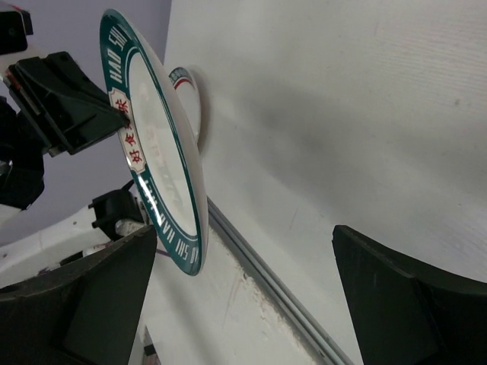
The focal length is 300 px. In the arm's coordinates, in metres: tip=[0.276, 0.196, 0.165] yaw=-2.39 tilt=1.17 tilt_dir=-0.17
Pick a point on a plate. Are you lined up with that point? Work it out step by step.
Plate: pixel (156, 175)
Spot straight below the gripper: (414, 208)
Error right in the image ≈ -0.166 m
Error up in the image ≈ 0.030 m
Image right, in the arm's axes = (cos(yaw), sin(yaw)) = (cos(-2.39), sin(-2.39)) = (-0.731, -0.683)
Image up, in the arm's axes = (-sin(yaw), cos(yaw)) = (0.683, -0.731)
Move = error right * image right + error up * image up = -0.166 * (-0.731, -0.683) + 0.030 * (0.683, -0.731) = (0.142, 0.091) m
Goal = tip + move = (0.276, 0.196) + (0.142, 0.091) = (0.418, 0.287) m
Length of the move = sqrt(0.142^2 + 0.091^2) = 0.169 m
Lined up (within 0.02 m)? 0.169 >= 0.02, so no
